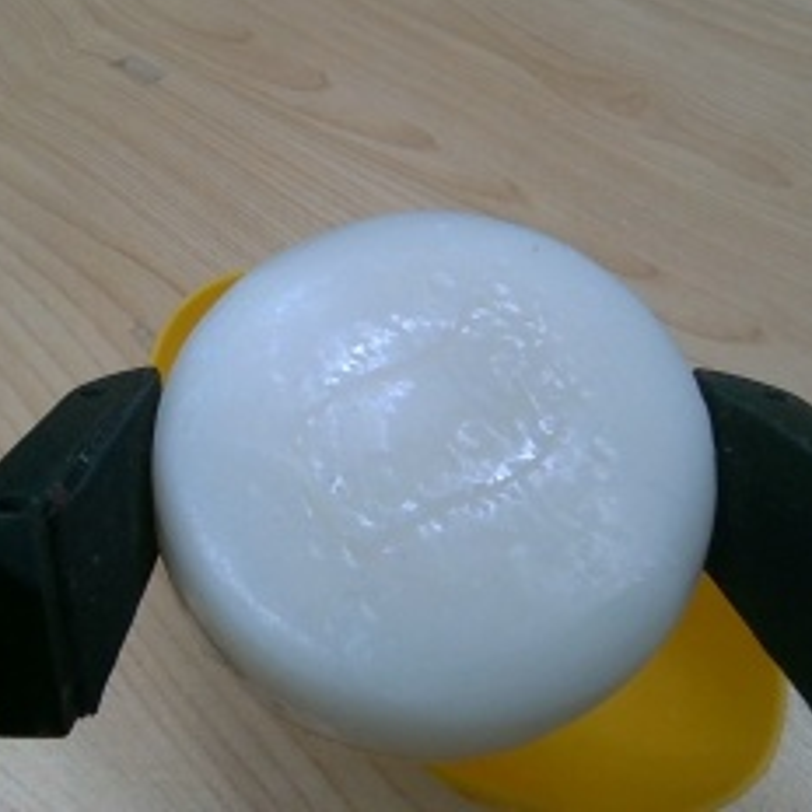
Is the white round soap at pixel (x=435, y=467) more than 30 mm in width? Yes or no?
Answer: Yes
Using depth, how far is the white round soap at pixel (x=435, y=467) from the yellow bowl at pixel (x=666, y=750)?
Answer: About 72 mm
Please tell me the depth of the yellow bowl at pixel (x=666, y=750) as seen from the camera.
Answer: About 116 mm
